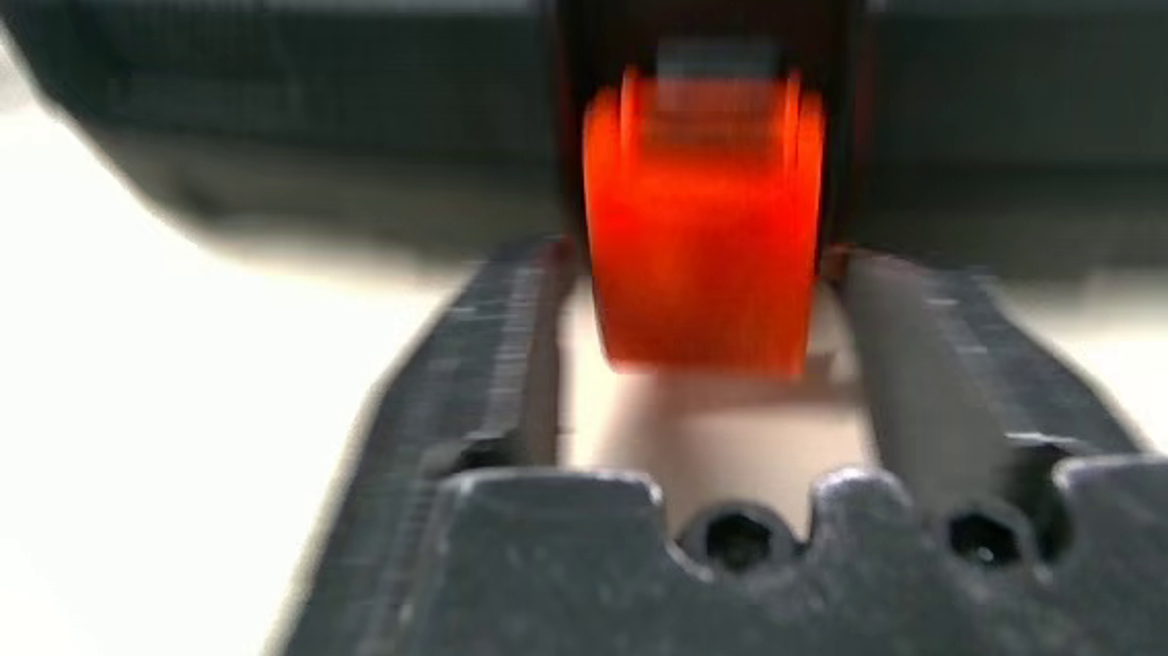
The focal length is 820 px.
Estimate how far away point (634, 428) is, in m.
0.120
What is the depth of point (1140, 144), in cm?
9.7
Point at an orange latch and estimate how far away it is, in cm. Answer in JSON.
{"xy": [702, 165], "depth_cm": 9.3}
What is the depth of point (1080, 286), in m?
0.124
